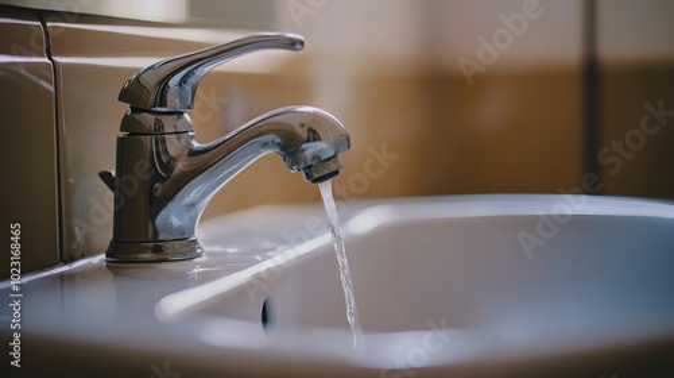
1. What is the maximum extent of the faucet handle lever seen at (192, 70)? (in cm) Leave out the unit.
9.9
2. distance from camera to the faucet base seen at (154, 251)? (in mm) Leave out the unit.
697
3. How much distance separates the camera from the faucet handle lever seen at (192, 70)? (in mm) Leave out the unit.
676
